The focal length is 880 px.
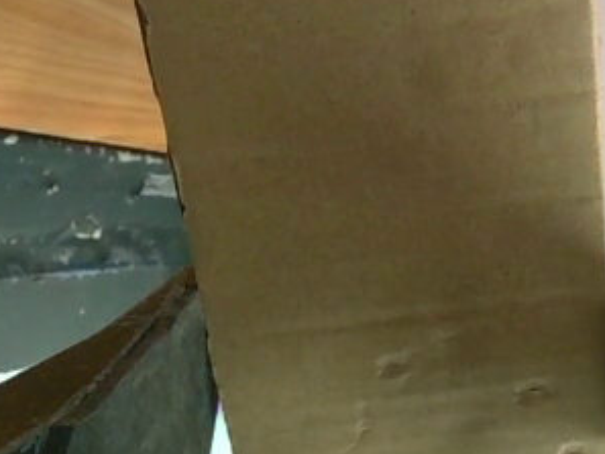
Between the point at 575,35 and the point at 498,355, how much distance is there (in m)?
0.047

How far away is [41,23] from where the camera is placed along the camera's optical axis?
317 millimetres

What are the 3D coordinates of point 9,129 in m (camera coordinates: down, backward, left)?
(-0.036, -0.338, 0.106)

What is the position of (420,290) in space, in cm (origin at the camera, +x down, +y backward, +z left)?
(0.9, -12.5, -1.7)

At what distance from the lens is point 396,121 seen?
11.9 cm

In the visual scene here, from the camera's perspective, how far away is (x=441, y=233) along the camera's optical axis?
122 millimetres

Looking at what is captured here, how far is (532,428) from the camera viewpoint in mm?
130

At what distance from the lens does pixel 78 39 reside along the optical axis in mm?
339

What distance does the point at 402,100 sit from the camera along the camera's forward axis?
0.118m

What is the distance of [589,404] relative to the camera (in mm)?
128

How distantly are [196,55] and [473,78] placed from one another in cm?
3.7

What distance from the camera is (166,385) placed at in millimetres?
112

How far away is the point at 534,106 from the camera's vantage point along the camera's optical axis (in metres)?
0.117

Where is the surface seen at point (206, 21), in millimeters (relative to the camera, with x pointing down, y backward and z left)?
(-27, -117, 12)

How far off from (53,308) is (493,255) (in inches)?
13.41

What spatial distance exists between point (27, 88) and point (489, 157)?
0.250 meters
